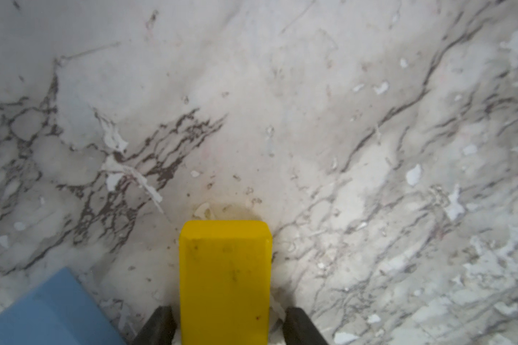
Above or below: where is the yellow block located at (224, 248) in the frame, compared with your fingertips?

above

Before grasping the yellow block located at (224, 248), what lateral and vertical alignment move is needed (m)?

left: 0.001 meters, then up: 0.037 meters

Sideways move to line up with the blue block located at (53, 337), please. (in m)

left: 0.059 meters

